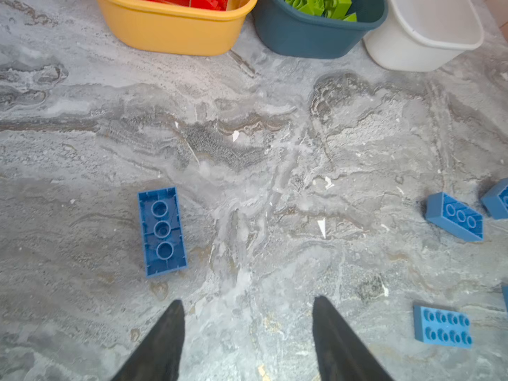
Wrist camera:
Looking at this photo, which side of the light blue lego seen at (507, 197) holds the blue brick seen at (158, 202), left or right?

Left.

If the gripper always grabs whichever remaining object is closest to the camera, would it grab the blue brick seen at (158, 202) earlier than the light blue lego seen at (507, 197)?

Yes.

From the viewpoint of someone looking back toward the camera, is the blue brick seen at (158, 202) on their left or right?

Right.

